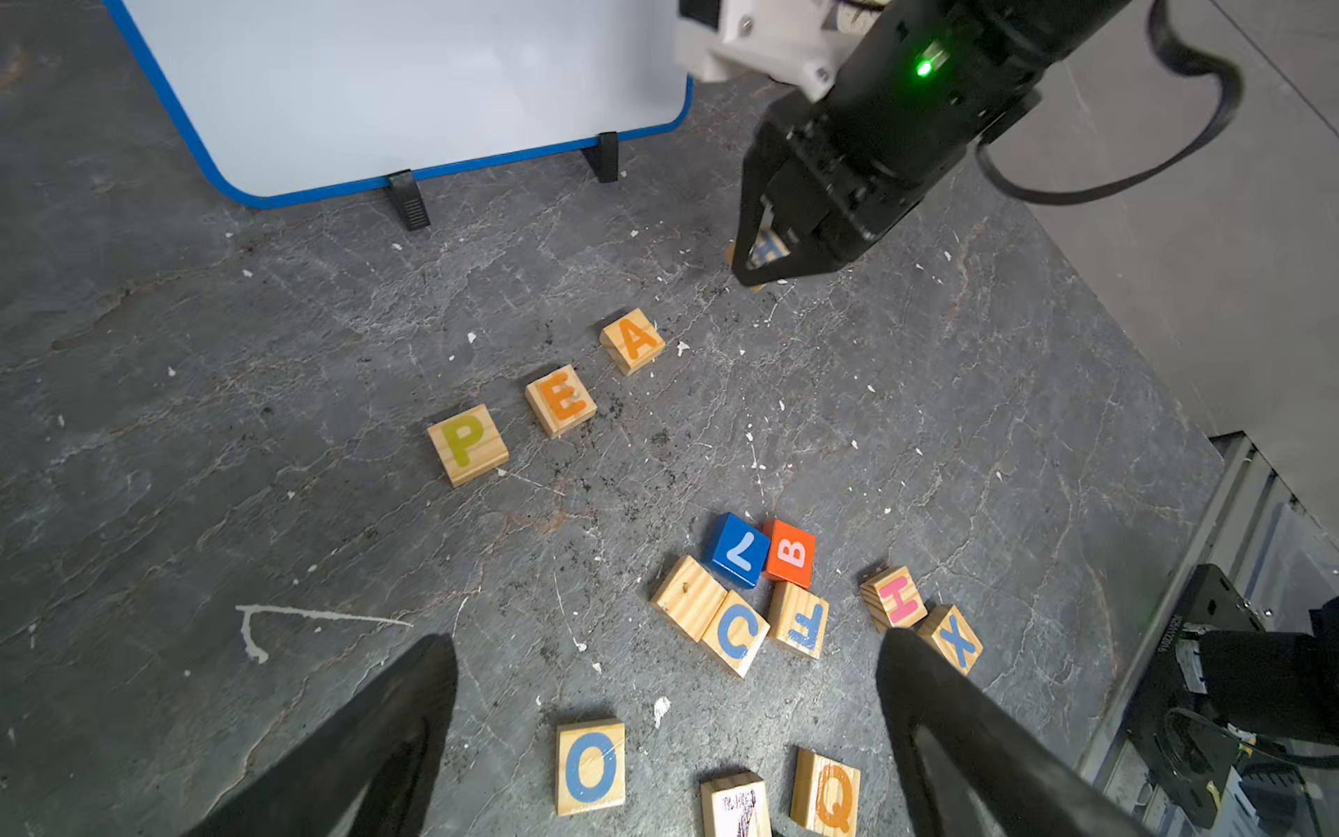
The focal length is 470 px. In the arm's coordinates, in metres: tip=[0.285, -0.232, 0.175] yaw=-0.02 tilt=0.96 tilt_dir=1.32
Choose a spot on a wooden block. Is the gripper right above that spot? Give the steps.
Wooden block: at (593, 789)
Going straight down, the gripper lands at: (568, 651)
Gap right in the image ~ 0.014 m
Gap up in the image ~ -0.051 m
Image right, in the arm's axes = (cos(yaw), sin(yaw)) = (cos(-0.02), sin(-0.02)) = (1.000, -0.020)
Image up, in the arm's axes = (-sin(yaw), cos(yaw)) = (0.020, 1.000)
Move = gap right * image right + gap up * image up = 0.014 * (1.000, -0.020) + (-0.051) * (0.020, 1.000) = (0.013, -0.051) m
Goal = tip + move = (0.285, -0.232) + (0.013, -0.051) = (0.298, -0.283) m
Distance to move = sqrt(0.013**2 + (-0.051)**2) = 0.053 m
Lined up (within 0.02 m)? 0.053 >= 0.02, so no
